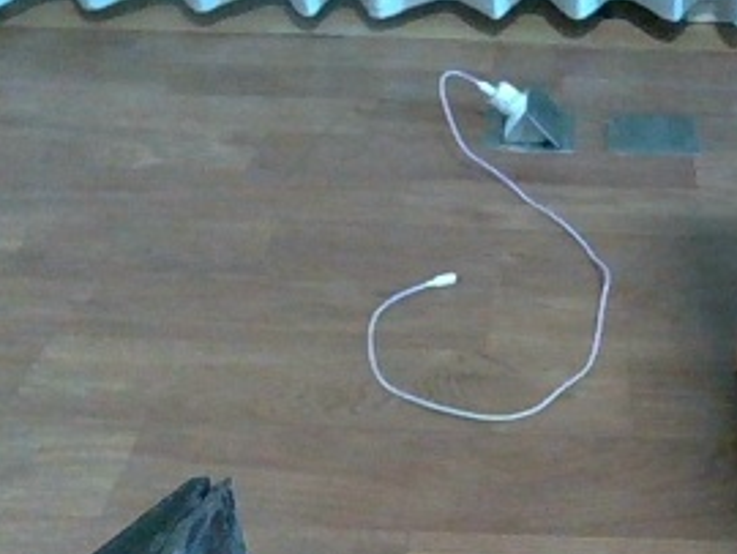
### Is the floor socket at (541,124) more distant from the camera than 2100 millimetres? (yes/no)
No.

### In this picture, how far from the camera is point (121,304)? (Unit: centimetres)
115.5 centimetres.

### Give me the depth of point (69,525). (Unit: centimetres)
That's 89.0 centimetres.

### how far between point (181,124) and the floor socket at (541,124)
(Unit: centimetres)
Somewhere around 48.5 centimetres.

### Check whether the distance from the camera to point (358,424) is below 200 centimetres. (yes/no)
Yes.

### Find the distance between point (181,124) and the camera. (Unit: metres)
Looks like 1.536 metres.

